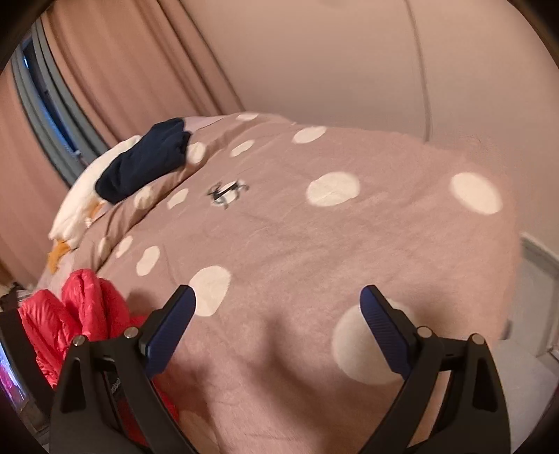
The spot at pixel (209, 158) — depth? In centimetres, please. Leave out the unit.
57.9
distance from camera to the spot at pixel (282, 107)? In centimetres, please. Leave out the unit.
105.7
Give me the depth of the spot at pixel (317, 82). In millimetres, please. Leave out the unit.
751
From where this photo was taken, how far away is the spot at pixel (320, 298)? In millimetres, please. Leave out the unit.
184
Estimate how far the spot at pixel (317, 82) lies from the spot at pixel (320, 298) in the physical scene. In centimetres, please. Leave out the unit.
89.7
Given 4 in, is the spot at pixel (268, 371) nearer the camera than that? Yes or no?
No.
